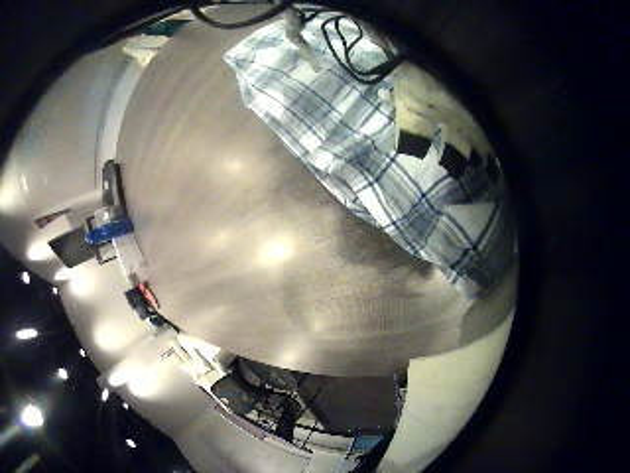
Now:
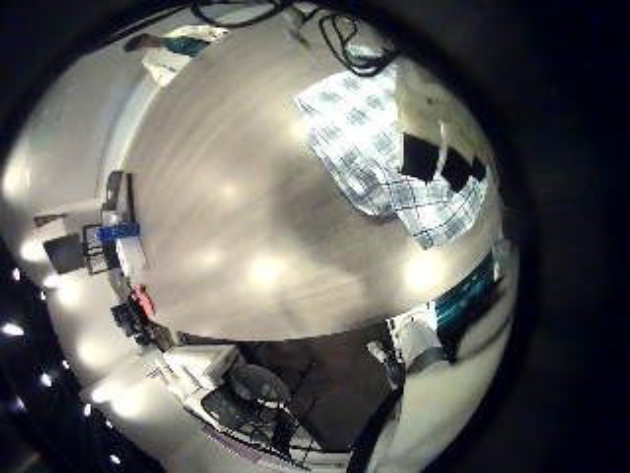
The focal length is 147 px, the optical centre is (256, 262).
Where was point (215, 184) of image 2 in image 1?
[197, 174]
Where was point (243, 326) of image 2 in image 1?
[245, 346]
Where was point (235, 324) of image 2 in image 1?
[237, 342]
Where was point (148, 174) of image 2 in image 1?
[133, 164]
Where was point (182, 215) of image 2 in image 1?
[166, 215]
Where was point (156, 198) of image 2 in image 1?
[141, 191]
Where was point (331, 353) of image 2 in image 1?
hidden
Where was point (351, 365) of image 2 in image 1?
hidden
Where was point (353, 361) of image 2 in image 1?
hidden
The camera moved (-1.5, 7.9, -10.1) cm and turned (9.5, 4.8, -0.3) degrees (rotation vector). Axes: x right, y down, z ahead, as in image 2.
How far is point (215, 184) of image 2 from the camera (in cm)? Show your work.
Same point in image 1: (197, 174)
Lens distortion: too large to triangulate
Depth: about 32.1 cm
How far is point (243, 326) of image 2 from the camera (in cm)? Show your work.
Same point in image 1: (245, 346)
Lens distortion: too large to triangulate
Depth: about 38.7 cm
